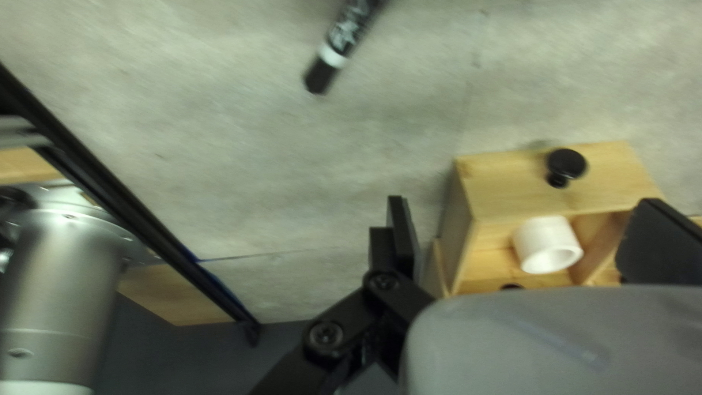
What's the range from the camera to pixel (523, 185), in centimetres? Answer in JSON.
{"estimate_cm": 32.9}
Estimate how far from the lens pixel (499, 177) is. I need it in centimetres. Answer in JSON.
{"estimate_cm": 33.6}
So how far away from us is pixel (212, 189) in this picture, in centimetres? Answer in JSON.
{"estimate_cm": 37.7}
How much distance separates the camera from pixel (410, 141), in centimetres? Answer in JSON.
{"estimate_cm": 33.4}
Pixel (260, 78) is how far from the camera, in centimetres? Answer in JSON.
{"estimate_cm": 27.0}
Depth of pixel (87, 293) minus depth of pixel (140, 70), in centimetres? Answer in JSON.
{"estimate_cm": 10.5}
